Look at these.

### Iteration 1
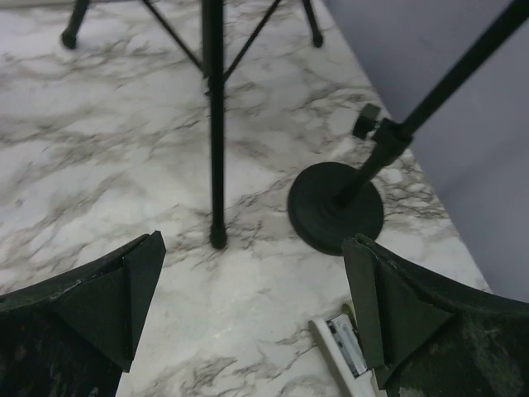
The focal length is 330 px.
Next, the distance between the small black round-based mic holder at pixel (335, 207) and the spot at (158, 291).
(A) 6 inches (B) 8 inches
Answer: B

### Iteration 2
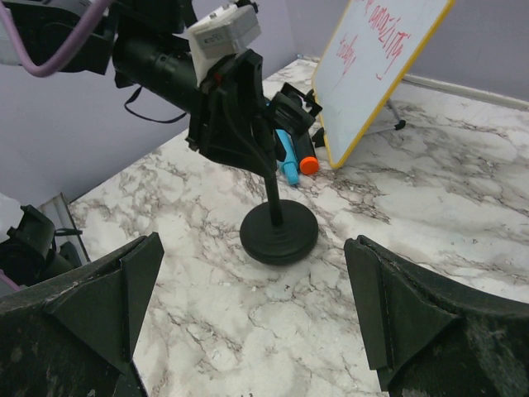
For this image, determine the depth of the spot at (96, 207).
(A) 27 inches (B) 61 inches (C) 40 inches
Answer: A
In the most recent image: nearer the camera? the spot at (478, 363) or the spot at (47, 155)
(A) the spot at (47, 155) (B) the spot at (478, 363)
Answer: B

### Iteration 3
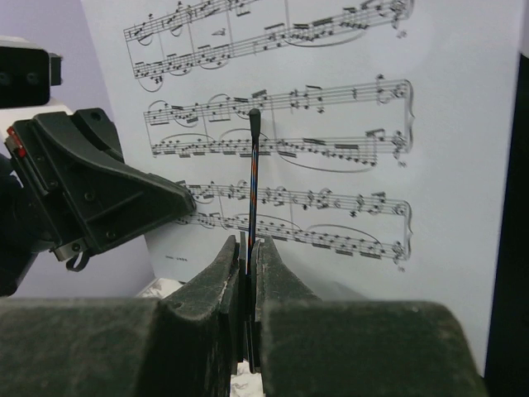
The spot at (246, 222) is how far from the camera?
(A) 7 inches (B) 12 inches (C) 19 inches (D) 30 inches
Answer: A
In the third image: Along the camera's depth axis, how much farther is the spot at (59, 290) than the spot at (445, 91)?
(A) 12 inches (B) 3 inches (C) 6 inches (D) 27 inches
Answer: D
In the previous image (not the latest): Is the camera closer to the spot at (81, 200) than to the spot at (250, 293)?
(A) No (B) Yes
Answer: A
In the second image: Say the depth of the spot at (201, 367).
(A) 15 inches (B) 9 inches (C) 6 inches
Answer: A
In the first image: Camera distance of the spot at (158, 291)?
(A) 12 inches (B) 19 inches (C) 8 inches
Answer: A
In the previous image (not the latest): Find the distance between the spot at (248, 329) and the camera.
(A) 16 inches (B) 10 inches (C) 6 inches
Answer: A
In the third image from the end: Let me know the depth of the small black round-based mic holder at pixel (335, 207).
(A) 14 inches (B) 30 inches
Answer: A
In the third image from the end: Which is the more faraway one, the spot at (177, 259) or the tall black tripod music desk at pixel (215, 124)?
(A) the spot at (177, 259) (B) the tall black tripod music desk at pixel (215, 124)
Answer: A
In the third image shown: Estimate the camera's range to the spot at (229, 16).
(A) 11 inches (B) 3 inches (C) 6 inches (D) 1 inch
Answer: C
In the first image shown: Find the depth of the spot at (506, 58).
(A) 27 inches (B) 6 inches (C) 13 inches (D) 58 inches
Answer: C
